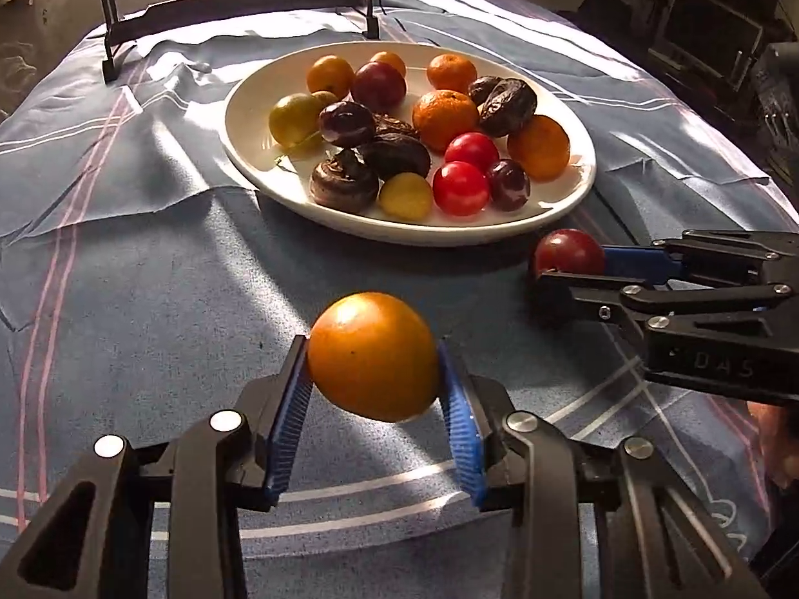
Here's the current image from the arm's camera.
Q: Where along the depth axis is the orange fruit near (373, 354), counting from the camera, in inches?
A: 3.9 in.
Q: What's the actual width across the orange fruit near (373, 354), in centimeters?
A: 4.0 cm.
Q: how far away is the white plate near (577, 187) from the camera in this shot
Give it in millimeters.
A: 212 mm.
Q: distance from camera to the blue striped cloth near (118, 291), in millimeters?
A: 175 mm.
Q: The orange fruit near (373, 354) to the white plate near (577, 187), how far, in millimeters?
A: 178 mm.
